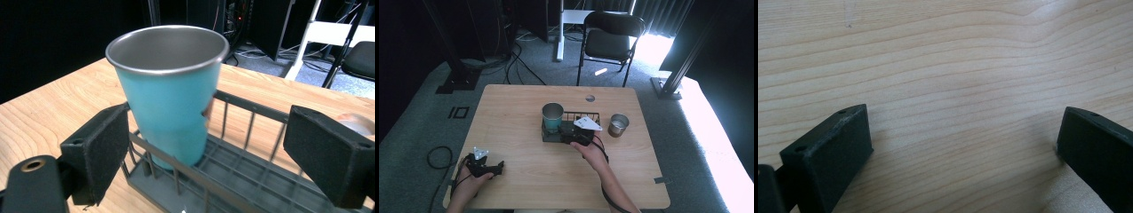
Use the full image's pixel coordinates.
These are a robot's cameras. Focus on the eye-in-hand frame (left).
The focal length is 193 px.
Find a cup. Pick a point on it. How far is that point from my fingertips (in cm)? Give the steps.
Where the fingertips would meet: pixel (202, 117), depth ≈ 11.2 cm
Cup: pixel (171, 93), depth ≈ 11.7 cm
Ahead = object depth - fingertip depth = 11.7 - 11.2 = 0.5 cm
Right of the fingertips ≈ -1.9 cm
Down from the fingertips ≈ -1.4 cm
Distance = √(ahead² + right² + down²) = √(0.5² + (-1.9)² + (-1.4)²) = 2.4 cm
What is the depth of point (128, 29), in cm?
135.6
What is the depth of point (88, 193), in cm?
6.4
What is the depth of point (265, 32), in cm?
163.7
